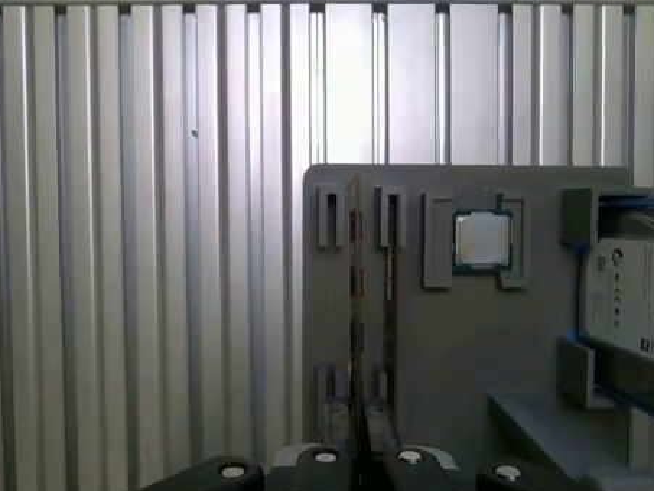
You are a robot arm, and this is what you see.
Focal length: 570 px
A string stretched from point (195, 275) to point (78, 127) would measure 11.6 centimeters.
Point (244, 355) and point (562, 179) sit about 22.4 centimeters from each other.
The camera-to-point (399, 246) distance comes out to 33.6 centimeters.
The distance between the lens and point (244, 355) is 35.6 centimeters.
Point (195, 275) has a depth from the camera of 35.4 centimeters.
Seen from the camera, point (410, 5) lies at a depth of 34.9 centimeters.
